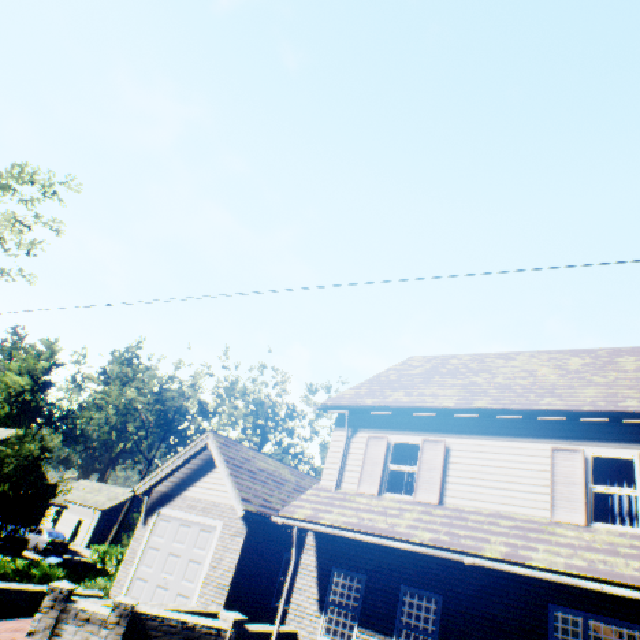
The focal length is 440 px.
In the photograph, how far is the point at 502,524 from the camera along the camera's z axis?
9.31m

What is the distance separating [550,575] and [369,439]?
592cm

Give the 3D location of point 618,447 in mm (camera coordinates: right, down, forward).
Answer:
(6629, 2828, 9049)

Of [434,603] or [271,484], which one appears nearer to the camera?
[434,603]

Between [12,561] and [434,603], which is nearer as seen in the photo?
[434,603]

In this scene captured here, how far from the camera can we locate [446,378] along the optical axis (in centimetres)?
1475

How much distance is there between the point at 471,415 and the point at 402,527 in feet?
10.9

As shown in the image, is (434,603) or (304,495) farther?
(304,495)

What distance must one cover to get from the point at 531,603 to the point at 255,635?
6127mm

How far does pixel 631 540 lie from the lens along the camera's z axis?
7952 mm

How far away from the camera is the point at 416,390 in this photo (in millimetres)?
13824

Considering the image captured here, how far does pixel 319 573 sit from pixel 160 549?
664 centimetres

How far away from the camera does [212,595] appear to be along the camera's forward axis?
13185 mm

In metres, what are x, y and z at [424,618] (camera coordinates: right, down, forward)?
(2.46, 6.90, 9.88)

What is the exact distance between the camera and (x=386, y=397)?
44.7ft

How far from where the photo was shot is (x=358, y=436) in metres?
13.1

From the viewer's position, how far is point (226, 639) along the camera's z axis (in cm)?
954

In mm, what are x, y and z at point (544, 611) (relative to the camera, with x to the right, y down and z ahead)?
(4572, 5897, 8403)

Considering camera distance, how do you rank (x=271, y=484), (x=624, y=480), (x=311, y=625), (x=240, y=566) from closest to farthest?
(x=624, y=480)
(x=311, y=625)
(x=240, y=566)
(x=271, y=484)

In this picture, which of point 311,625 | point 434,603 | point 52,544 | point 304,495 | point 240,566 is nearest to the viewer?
point 434,603

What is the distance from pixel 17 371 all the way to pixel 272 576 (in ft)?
244

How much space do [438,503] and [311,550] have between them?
391cm

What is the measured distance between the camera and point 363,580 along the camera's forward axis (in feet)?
35.5
